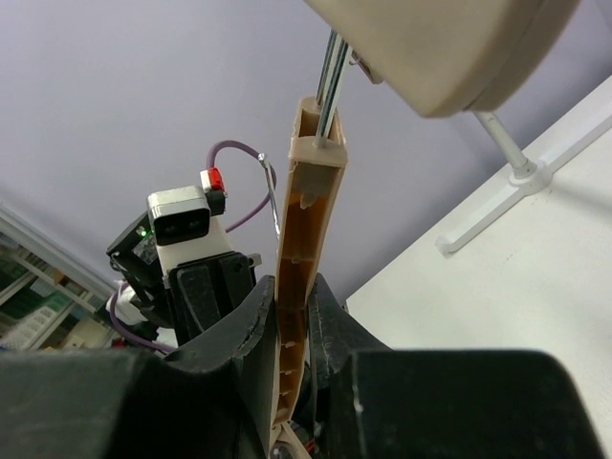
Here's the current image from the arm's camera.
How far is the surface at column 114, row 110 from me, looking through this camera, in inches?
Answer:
roughly 26.7 inches
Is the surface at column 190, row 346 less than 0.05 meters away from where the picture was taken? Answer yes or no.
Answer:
no
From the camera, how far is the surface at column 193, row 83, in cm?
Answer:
roughly 66.5 centimeters
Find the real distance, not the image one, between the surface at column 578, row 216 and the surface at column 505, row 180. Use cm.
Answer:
roughly 18.2 centimeters
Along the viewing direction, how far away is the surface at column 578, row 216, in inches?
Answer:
roughly 20.0 inches
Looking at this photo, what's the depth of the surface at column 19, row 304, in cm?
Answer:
roughly 223.0 centimeters
